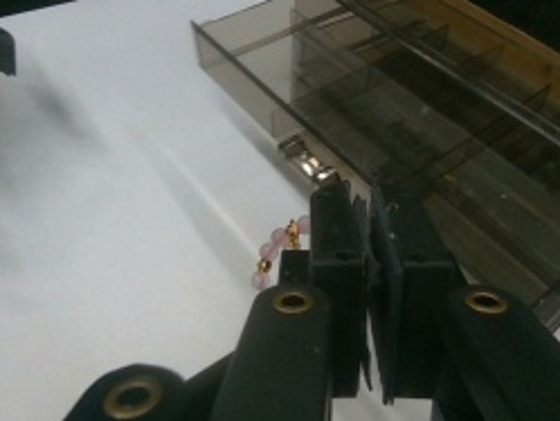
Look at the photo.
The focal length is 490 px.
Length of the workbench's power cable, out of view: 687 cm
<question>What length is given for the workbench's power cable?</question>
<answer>The power cable's length is given as 687 cm.</answer>
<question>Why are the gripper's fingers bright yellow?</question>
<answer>They aren't yellow; the gripper's fingers are black.</answer>
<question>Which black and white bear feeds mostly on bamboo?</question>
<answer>The giant panda</answer>
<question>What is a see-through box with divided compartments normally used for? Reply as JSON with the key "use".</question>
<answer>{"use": "storing and sorting small items"}</answer>
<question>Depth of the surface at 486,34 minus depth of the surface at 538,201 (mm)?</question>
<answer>About 128 mm.</answer>
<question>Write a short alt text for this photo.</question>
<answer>A black robotic gripper reaches over a white surface towards small jewellery beside a clear, smoky-tinted divided box.</answer>
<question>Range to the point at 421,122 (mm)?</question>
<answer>About 251 mm.</answer>
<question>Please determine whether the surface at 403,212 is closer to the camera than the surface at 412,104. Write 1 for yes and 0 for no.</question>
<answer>1</answer>
